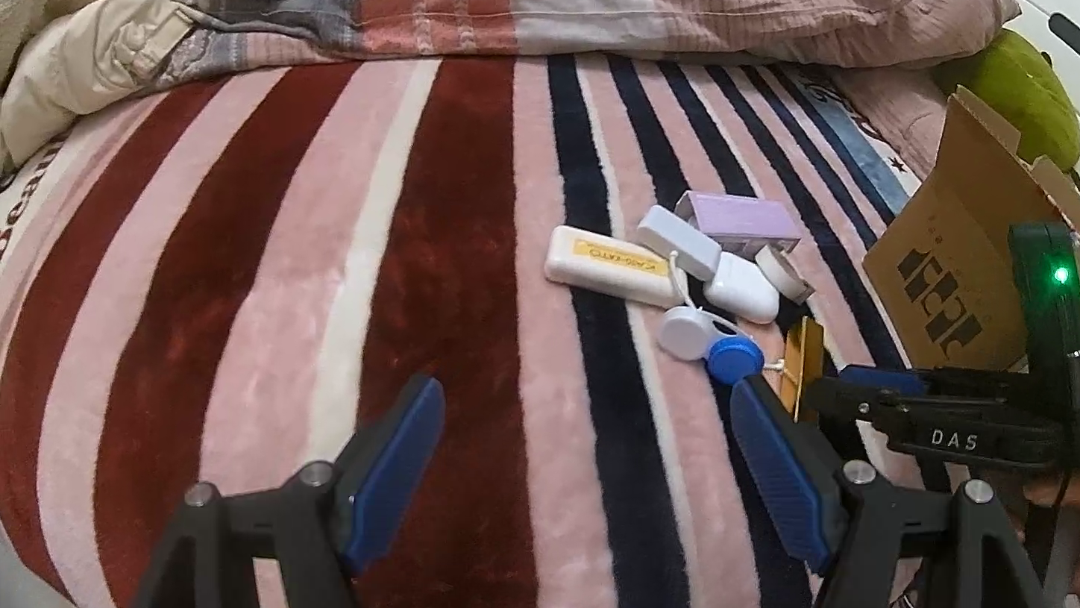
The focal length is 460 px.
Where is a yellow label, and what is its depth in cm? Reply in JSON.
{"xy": [588, 249], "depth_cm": 25.7}
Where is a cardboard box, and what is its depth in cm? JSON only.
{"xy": [940, 269], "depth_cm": 25.6}
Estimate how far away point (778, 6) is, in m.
0.454
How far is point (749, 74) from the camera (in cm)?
57.1
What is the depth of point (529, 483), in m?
0.174
